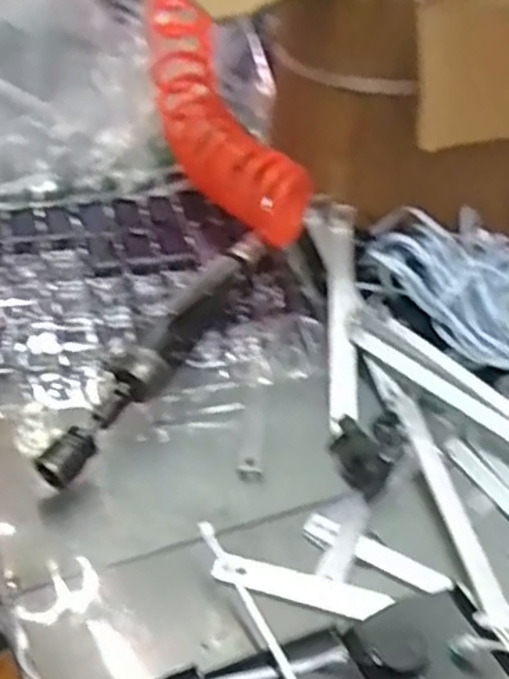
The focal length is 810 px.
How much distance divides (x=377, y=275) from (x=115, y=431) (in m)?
0.271

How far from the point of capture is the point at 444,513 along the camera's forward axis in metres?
0.549

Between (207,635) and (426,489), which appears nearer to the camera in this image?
(207,635)

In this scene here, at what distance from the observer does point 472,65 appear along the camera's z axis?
60.3 centimetres

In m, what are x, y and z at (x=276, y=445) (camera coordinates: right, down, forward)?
(0.017, 0.080, 0.602)

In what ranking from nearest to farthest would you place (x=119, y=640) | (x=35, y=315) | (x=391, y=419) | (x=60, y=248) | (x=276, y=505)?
(x=119, y=640), (x=276, y=505), (x=391, y=419), (x=35, y=315), (x=60, y=248)

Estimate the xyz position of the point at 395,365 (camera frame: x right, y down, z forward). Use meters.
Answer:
(0.114, 0.022, 0.671)

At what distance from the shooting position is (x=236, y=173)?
69.4 cm

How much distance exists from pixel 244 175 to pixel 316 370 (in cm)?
17.2

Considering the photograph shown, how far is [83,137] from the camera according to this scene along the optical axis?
842mm

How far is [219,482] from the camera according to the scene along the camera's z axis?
1.864 ft

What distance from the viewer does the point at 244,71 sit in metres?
0.935

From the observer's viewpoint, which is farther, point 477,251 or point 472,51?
point 477,251

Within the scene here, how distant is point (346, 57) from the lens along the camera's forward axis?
2.306ft

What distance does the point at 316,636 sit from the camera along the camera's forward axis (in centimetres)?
46.9

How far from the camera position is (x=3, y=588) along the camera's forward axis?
0.495 m

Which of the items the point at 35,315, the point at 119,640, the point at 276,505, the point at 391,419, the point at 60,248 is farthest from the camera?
the point at 60,248

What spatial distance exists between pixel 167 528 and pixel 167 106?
1.501ft

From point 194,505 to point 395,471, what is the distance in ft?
0.484

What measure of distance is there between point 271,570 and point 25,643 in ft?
0.533

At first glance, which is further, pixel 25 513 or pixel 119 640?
pixel 25 513

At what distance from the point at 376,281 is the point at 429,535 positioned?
0.252 metres

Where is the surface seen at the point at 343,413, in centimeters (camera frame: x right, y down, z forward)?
(6.7, 5.7, 62.1)
